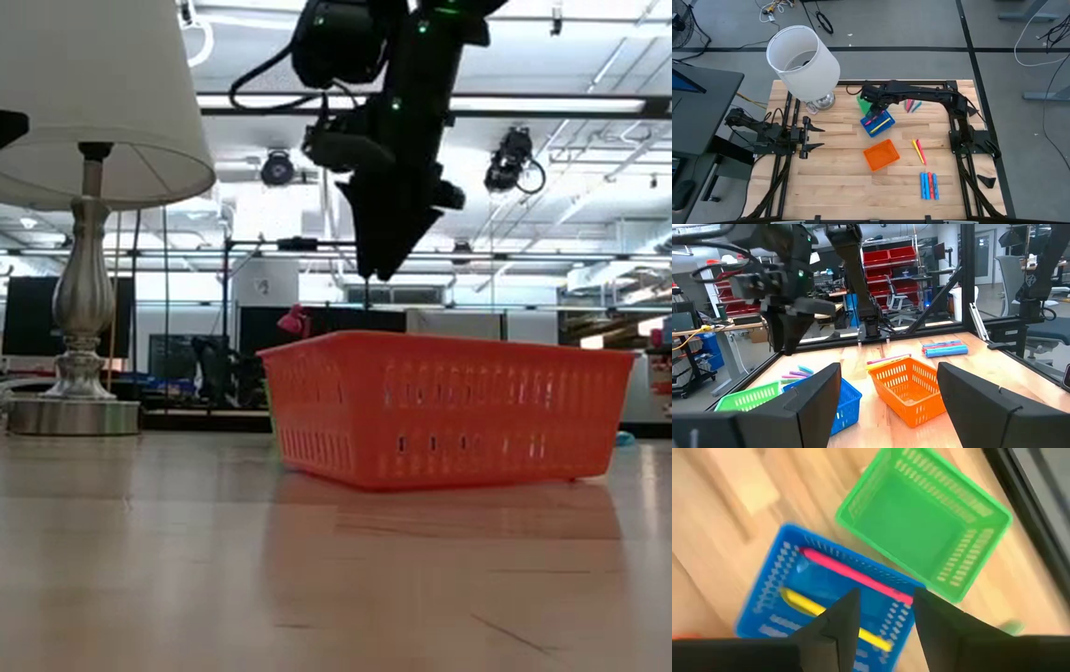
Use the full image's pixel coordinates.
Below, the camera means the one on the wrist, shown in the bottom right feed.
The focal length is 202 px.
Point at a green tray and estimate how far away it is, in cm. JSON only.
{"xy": [924, 519], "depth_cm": 25.6}
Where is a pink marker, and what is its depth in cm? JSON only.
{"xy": [852, 574], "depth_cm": 21.5}
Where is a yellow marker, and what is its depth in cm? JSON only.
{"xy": [807, 604], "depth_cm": 22.1}
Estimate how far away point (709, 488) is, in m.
0.225
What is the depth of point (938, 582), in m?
0.246
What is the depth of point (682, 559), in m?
0.223
